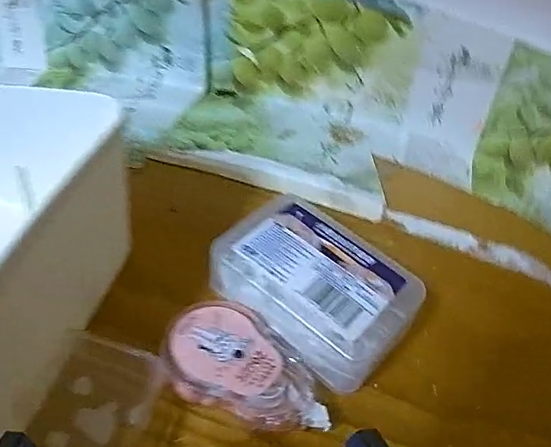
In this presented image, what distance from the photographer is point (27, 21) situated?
1.186 ft

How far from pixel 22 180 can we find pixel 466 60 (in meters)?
0.28

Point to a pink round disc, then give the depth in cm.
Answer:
(225, 355), 19.4 cm

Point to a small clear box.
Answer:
(106, 422)

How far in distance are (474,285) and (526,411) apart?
0.253 ft

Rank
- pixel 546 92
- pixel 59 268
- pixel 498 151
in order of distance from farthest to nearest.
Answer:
pixel 498 151 > pixel 546 92 > pixel 59 268

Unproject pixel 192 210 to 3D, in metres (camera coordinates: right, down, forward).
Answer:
(-0.048, -0.008, 0.276)

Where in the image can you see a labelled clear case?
[318,289]

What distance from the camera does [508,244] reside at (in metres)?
0.28

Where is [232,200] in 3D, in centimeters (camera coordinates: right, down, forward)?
(-2.5, -1.4, 28.5)

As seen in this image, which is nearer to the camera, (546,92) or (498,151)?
(546,92)

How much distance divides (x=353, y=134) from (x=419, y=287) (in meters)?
0.16

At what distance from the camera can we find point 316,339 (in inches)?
7.53

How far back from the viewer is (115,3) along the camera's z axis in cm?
33.3

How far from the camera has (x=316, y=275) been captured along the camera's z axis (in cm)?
20.8

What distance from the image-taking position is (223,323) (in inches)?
8.07

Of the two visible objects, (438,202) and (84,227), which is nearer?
(84,227)

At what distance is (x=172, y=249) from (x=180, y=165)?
0.236 feet

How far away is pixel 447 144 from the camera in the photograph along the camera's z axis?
0.34 m

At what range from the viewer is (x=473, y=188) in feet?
1.04
